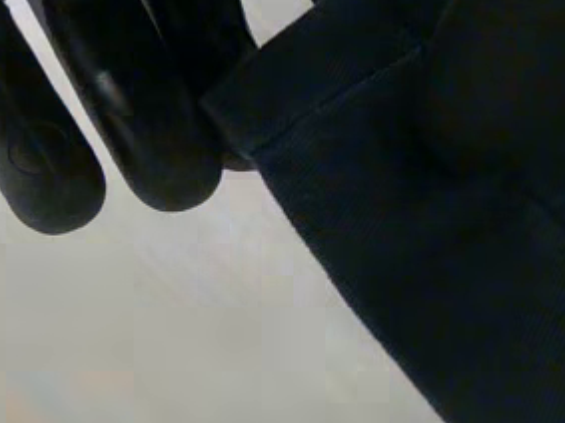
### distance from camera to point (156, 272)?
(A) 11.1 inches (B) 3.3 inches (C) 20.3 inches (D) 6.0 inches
(C) 20.3 inches

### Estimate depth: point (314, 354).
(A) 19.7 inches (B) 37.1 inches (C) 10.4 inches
(A) 19.7 inches

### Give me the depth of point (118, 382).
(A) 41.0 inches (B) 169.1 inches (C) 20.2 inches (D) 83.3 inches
(C) 20.2 inches

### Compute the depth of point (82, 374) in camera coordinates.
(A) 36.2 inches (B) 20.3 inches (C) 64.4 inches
(B) 20.3 inches

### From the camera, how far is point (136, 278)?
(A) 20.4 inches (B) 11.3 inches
(A) 20.4 inches

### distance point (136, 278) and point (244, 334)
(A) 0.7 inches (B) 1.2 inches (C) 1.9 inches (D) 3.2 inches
(D) 3.2 inches

